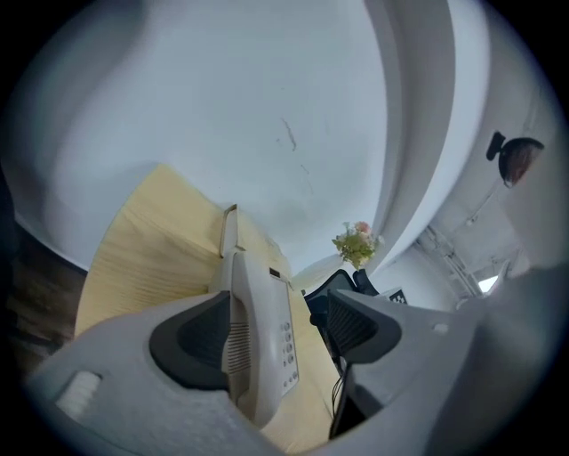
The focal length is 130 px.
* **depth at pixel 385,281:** 252.1 cm
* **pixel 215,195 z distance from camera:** 31.1 cm
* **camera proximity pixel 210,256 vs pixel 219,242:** Pixel 210,256
